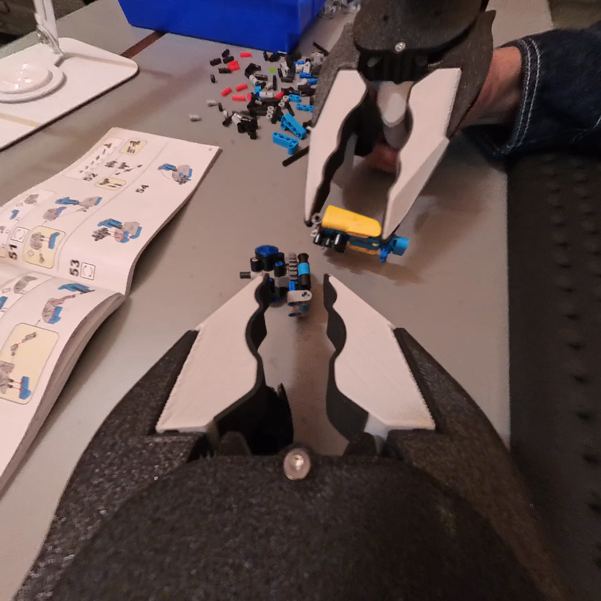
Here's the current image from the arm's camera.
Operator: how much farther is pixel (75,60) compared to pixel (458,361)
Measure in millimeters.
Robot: Around 162 millimetres
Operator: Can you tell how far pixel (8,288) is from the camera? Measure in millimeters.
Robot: Around 169 millimetres
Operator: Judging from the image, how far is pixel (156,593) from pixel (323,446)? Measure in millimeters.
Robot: Around 125 millimetres
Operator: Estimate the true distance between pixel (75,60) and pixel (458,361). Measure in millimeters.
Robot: Around 569 millimetres
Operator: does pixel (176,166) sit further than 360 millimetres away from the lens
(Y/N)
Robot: N
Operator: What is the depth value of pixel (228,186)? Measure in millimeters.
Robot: Around 245 millimetres
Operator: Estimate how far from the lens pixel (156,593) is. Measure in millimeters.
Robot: Around 37 millimetres
